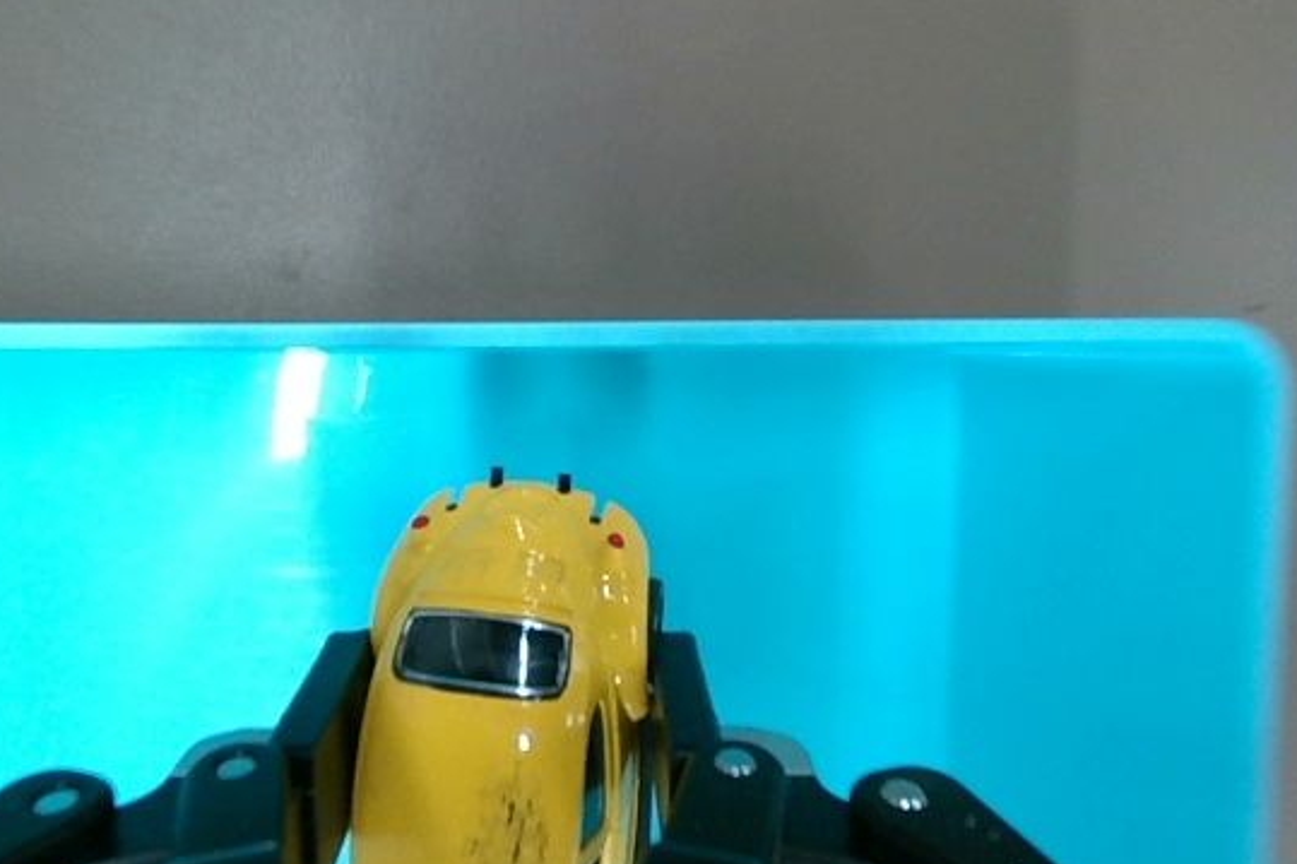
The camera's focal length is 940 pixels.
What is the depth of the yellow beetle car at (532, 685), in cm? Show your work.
Physical size ≈ 4.1 cm
Edges: (372, 681), (646, 689)
Size in pixels = √((646 − 372)² + (689 − 681)²) = 274 px
Depth = focal length × physical size ÷ size in pixels = 940 × 4.1 ÷ 274 = 14.1 cm
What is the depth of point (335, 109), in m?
0.245
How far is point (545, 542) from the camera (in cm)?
14.6
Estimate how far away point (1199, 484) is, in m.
0.194
